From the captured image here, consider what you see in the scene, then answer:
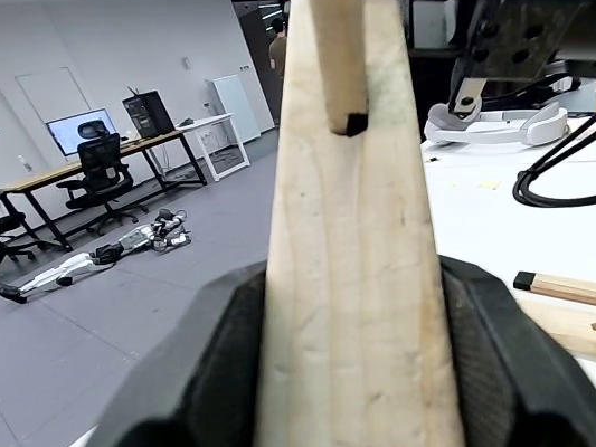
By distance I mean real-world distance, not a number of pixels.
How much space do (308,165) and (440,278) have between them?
4.3 cm

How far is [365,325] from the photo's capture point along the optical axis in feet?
0.231

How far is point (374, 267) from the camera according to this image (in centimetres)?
7.6

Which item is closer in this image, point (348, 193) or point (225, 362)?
point (225, 362)

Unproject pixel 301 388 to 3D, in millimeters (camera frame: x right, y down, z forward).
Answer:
(1, 34, 67)

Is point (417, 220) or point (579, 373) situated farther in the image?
point (417, 220)

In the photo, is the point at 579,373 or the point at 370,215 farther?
the point at 370,215

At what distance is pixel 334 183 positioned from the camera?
3.40 inches

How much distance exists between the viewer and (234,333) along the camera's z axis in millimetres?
63

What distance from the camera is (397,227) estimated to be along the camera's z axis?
79 mm

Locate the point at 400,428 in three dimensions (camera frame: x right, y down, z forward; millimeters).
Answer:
(20, 39, 60)

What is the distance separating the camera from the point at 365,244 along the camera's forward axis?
0.078 metres

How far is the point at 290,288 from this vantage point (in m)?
0.077

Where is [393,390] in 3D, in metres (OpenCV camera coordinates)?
(0.019, 0.033, 0.064)

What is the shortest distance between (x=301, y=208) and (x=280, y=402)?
0.045m

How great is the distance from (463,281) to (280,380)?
4.3 cm

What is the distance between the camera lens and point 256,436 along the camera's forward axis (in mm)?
65

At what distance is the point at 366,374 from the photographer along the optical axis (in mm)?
66
